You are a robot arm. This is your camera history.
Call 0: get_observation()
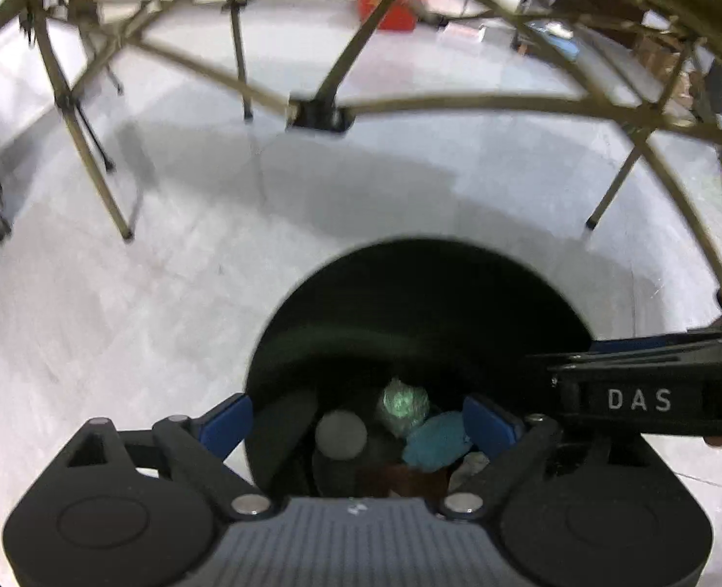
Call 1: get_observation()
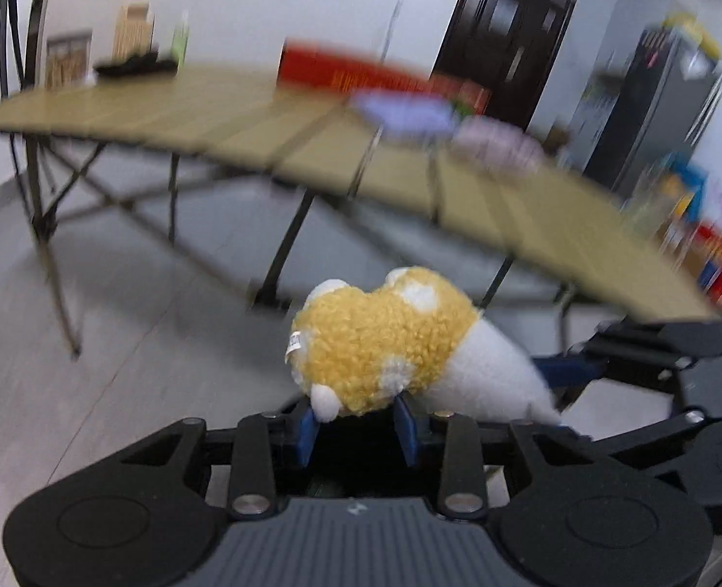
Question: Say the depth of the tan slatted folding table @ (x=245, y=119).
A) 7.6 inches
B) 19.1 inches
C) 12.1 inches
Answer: C

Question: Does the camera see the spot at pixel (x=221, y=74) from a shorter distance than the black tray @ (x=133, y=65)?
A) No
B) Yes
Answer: A

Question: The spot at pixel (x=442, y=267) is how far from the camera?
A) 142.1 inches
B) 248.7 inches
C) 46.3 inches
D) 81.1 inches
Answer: C

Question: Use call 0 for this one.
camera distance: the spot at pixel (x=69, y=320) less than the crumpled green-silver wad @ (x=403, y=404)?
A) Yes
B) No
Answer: B

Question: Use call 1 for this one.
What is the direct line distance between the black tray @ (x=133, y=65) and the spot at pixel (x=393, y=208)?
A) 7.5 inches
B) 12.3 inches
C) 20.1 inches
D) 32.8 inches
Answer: C

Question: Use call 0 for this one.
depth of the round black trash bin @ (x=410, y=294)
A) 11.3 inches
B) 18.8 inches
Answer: A

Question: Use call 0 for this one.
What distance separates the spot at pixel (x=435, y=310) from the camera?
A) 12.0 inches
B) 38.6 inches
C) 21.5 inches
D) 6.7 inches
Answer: A

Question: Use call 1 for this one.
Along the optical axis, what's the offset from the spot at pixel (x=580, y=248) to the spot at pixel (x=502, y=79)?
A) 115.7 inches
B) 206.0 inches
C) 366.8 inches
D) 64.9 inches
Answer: A

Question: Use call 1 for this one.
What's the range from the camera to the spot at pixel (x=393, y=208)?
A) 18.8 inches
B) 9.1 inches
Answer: B

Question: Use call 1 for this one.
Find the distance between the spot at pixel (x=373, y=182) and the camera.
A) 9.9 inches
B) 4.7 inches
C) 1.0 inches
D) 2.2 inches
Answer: A

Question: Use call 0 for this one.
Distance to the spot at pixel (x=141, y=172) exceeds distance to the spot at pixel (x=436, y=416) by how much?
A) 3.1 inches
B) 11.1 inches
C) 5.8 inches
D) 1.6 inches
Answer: B

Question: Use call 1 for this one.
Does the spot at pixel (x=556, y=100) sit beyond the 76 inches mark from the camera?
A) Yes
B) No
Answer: A

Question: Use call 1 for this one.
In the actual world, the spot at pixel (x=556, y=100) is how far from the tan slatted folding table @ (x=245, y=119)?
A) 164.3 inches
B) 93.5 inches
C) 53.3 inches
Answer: A

